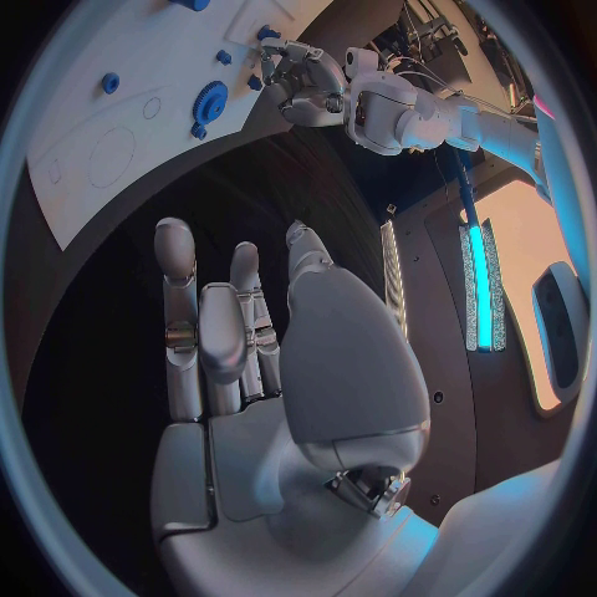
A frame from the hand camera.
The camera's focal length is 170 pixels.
1. Distance to the spot at pixel x=421, y=328 exceeds distance to the spot at pixel x=263, y=134 by how much in m? Tell me briefly.
Around 0.76 m deeper.
2. farther from camera: the spot at pixel x=382, y=222 or the spot at pixel x=204, y=133? Tell me briefly.
The spot at pixel x=382, y=222 sits farther back.
3. Distance from camera to the spot at pixel x=387, y=192: does it exceed 1.3 m?
Yes.
4. How far away does the spot at pixel x=391, y=222 sit from the point where this was shot in m? Tell me briefly.
2.38 m or so.
